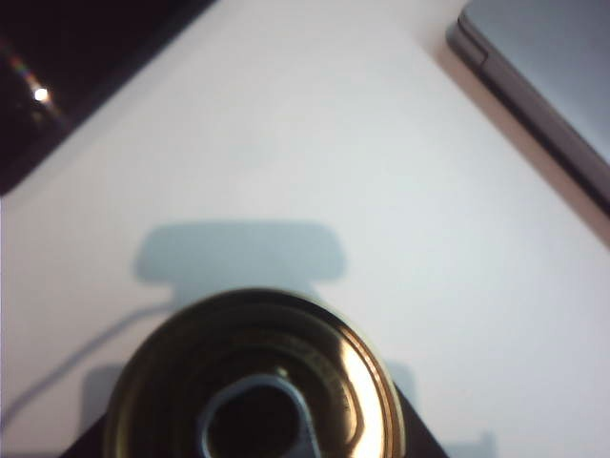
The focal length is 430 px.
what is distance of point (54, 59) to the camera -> Looks like 19.9 centimetres.
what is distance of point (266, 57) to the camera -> Looks like 21.6 centimetres.
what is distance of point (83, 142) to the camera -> Looks like 19.7 centimetres.
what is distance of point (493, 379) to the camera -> Looks like 17.5 centimetres.
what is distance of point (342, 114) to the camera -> Looks like 20.9 centimetres.
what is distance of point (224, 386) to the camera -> Looks like 8.3 centimetres.
